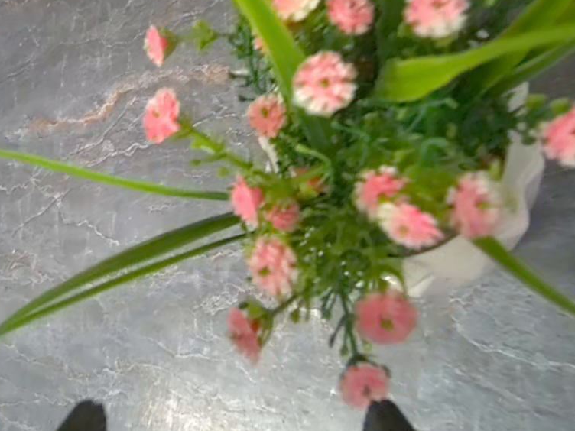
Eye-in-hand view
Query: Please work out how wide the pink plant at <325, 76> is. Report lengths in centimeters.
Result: 1.1 cm
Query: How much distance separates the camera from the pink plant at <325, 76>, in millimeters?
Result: 96 mm
